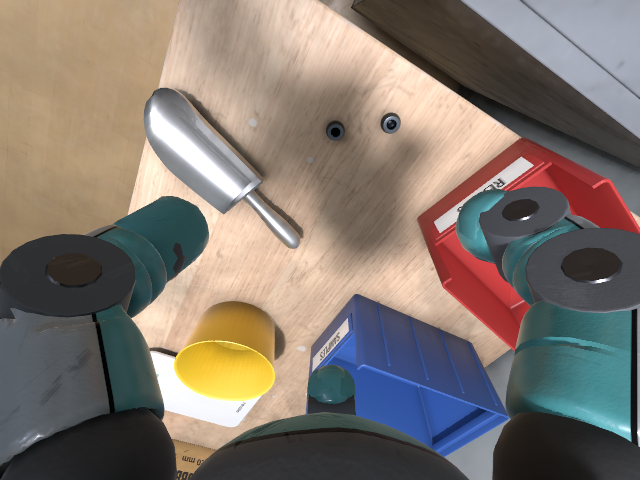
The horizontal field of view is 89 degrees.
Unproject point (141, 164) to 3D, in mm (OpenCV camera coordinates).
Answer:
(-205, -87, 373)

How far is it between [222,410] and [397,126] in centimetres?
60.5

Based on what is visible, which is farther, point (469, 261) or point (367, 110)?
point (469, 261)

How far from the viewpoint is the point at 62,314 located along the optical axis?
0.06 metres

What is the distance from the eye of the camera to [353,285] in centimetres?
47.1

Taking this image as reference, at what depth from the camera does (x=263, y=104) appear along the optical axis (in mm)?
334

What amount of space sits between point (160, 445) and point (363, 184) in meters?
0.35

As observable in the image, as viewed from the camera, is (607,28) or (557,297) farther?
(607,28)

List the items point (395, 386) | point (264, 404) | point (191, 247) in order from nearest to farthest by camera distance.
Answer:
1. point (191, 247)
2. point (395, 386)
3. point (264, 404)

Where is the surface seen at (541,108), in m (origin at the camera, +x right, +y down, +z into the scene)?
(0.361, -0.214, 0.528)

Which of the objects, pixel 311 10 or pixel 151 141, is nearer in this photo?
pixel 311 10

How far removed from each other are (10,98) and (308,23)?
1.44m

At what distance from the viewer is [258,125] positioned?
34.6 centimetres

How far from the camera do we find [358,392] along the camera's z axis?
524mm

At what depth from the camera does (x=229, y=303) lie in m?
0.48

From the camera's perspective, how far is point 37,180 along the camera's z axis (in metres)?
1.34

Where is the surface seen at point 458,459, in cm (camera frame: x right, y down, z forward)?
(23.6, 37.3, 55.1)

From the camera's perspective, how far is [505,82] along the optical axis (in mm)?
508

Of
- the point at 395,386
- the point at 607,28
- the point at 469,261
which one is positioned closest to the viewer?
the point at 607,28

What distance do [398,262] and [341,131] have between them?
20.1cm

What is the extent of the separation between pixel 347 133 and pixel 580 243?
304 millimetres

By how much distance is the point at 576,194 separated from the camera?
0.33 metres

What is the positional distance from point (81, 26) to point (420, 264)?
1299mm
